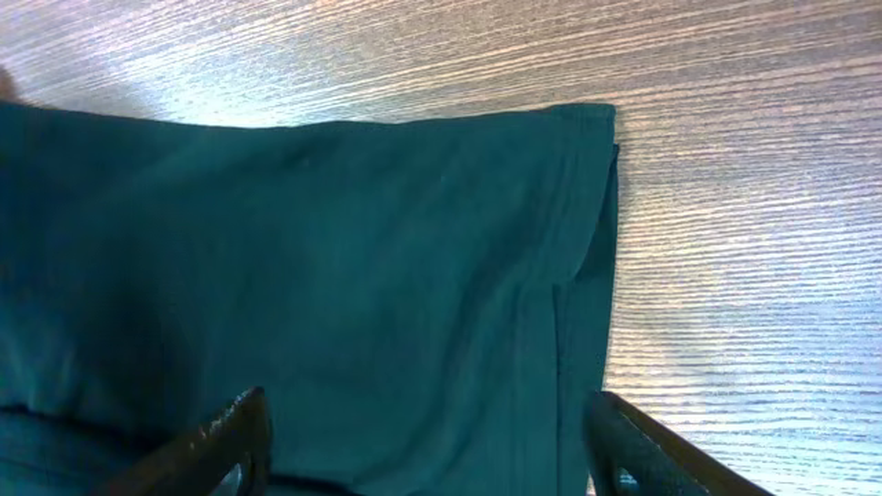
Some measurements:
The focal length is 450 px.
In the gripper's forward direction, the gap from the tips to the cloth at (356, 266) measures 0.126 m.
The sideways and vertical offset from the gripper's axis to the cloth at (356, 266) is 0.041 m left and 0.030 m down.
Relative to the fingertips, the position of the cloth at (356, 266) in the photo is higher.
